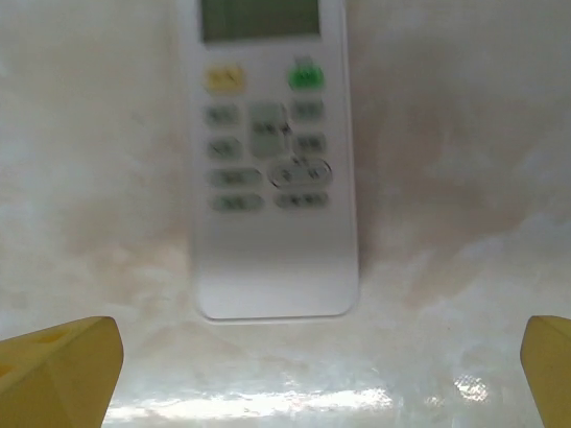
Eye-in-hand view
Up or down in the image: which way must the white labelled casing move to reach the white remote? up
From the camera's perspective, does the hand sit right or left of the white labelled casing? right
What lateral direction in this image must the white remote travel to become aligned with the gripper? right
